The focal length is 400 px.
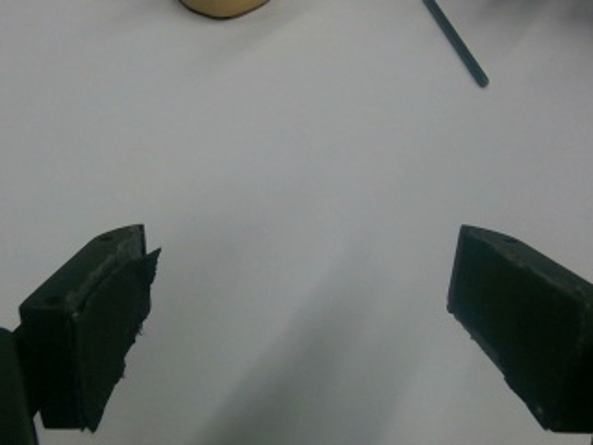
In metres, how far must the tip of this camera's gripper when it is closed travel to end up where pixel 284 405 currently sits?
0.07

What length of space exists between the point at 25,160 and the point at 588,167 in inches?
12.28

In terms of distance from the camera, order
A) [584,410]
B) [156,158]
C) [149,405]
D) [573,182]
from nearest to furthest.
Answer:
[584,410] → [149,405] → [156,158] → [573,182]

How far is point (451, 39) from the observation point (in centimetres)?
30.7

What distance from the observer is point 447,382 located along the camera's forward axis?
161mm

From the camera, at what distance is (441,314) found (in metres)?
0.18

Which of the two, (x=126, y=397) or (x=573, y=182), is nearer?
(x=126, y=397)

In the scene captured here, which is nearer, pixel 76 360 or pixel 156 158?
pixel 76 360

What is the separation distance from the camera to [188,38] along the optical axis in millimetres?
267

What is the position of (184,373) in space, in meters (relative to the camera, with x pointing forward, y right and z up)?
(0.147, -0.042, -0.056)

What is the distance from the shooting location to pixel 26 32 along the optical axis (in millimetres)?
249

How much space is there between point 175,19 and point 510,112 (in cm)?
23.4

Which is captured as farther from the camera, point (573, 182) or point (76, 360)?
point (573, 182)

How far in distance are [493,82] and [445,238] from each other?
0.15 m

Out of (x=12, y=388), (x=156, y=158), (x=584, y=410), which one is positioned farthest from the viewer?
(x=156, y=158)

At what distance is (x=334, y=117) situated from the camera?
0.792 ft

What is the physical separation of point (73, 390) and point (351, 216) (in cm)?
15.5

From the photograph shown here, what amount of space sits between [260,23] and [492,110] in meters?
0.17

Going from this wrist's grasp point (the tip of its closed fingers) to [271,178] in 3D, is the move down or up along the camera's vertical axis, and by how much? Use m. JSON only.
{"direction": "up", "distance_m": 0.030}

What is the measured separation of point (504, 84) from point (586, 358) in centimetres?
26.3

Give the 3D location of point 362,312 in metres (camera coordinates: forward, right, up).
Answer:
(0.173, 0.027, -0.038)

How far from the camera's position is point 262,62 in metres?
0.26

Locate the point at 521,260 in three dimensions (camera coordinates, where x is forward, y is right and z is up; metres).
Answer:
(0.081, 0.044, -0.007)

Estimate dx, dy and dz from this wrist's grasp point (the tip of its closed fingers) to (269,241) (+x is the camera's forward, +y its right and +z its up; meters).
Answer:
(0.072, -0.013, -0.001)

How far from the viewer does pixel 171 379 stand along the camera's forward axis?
0.14 m

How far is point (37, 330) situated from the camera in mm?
61

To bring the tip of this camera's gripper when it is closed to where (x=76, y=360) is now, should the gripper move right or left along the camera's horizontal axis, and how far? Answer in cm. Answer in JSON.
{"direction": "left", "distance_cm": 3.6}
